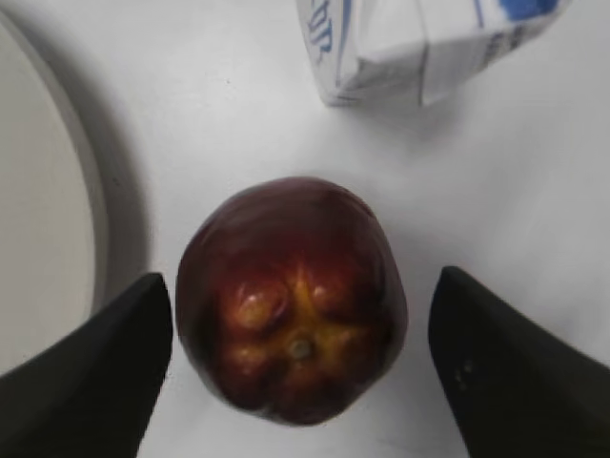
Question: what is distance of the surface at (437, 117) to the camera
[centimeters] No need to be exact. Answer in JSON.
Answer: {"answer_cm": 14}

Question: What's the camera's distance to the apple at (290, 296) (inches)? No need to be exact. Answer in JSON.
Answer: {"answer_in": 4}

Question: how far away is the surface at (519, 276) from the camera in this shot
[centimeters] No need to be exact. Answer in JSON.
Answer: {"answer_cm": 14}

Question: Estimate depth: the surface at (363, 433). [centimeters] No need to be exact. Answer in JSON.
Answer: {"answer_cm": 15}

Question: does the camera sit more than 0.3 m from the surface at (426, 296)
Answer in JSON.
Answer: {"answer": false}

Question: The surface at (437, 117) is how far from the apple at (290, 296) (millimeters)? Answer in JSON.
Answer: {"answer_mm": 75}

